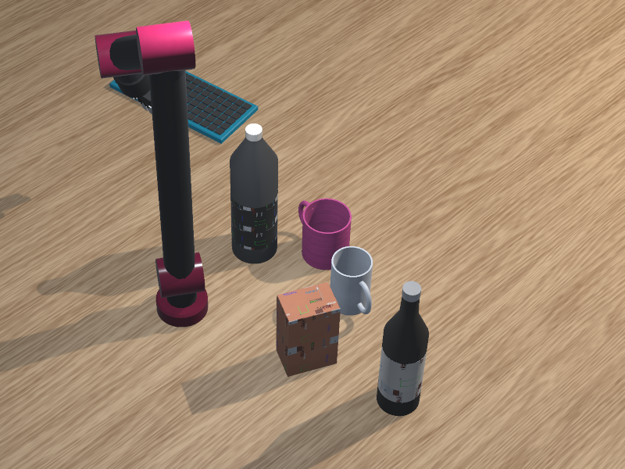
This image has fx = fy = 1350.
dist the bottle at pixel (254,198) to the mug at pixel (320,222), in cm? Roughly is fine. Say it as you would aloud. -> Twenty centimetres
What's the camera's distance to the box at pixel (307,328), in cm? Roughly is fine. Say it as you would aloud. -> Two hundred thirty-two centimetres
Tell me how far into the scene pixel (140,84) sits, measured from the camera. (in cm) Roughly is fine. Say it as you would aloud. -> Two hundred thirty-five centimetres
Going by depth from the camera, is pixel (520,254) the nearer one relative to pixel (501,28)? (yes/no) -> Yes
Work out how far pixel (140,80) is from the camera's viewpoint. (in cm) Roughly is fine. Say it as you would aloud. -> Two hundred thirty-four centimetres
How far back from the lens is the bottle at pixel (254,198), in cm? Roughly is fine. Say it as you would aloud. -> Two hundred forty-four centimetres
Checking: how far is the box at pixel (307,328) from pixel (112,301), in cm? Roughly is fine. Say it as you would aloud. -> Forty-one centimetres
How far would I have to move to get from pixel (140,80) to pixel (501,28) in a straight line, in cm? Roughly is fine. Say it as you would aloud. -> One hundred six centimetres
